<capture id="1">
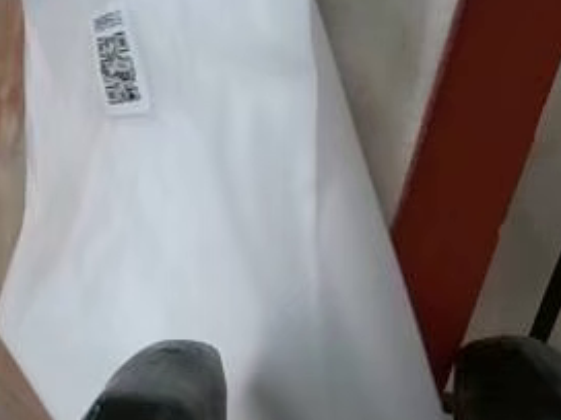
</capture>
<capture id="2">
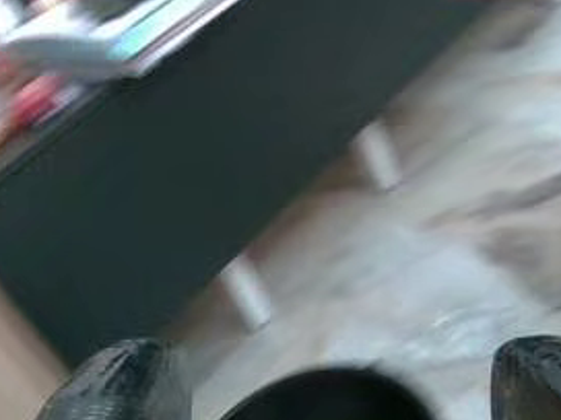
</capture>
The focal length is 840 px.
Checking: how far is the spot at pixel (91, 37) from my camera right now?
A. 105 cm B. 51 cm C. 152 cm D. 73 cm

A

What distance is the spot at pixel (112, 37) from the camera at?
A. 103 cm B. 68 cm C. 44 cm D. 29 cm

A

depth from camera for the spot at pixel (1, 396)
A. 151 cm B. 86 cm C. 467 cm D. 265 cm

B

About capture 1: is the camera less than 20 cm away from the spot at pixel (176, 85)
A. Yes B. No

A

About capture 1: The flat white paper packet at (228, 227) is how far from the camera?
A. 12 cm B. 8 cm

A

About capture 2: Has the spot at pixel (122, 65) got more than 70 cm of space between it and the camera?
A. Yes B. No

A

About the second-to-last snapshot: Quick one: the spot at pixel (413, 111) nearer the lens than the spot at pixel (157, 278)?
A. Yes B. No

A

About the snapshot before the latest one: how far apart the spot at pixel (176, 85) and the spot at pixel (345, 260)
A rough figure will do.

5 cm

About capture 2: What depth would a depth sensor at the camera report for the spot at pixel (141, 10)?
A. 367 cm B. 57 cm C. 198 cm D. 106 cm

D

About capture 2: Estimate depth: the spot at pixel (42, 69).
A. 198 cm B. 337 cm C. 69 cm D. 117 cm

D

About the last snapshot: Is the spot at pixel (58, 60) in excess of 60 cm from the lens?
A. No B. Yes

B

